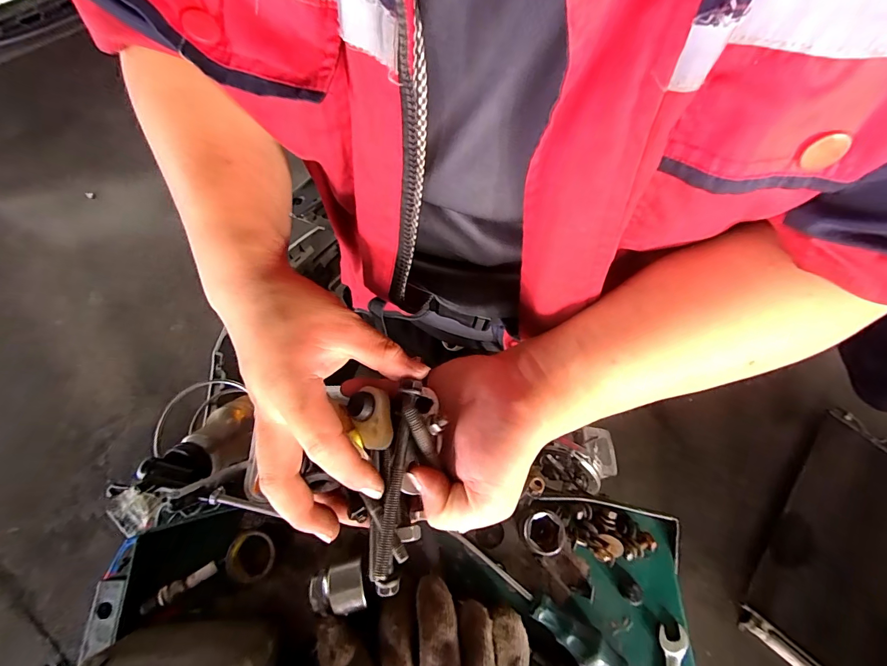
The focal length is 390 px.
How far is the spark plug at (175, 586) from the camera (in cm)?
32.3
